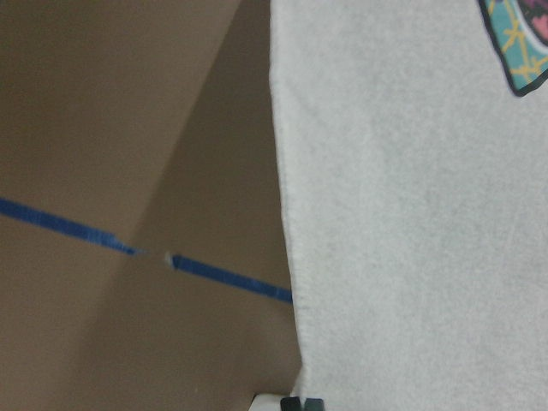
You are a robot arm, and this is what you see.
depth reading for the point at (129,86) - 280 millimetres
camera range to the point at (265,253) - 323 millimetres
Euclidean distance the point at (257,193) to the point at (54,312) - 170 millimetres
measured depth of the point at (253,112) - 306 millimetres
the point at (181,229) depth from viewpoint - 300 millimetres
